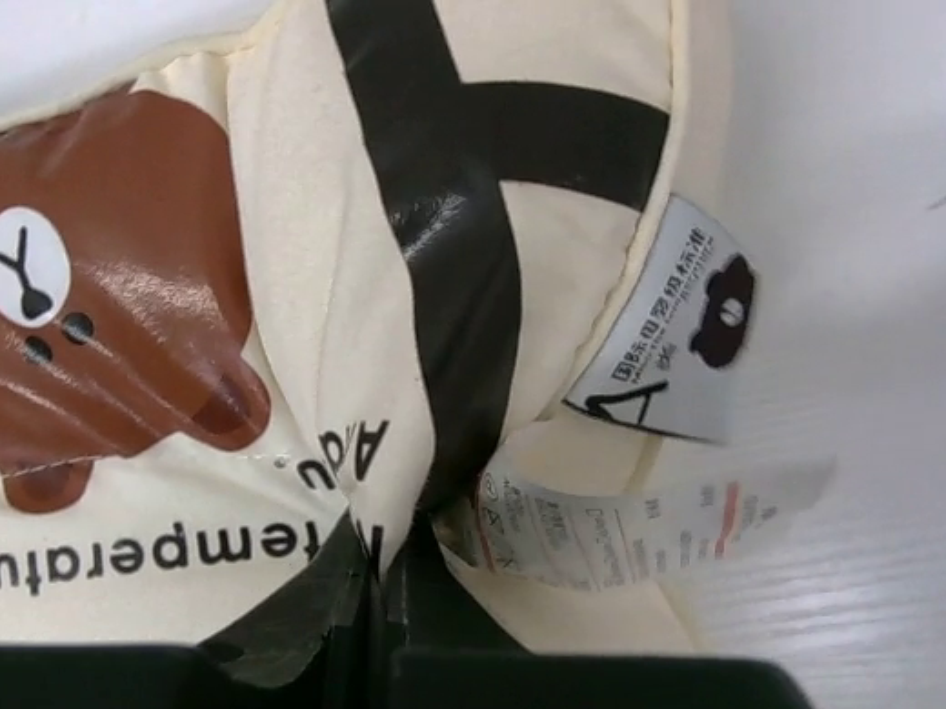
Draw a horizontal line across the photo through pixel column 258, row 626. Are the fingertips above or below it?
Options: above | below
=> above
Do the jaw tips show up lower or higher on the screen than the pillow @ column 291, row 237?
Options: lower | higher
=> lower
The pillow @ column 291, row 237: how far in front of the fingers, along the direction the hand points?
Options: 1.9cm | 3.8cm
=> 3.8cm
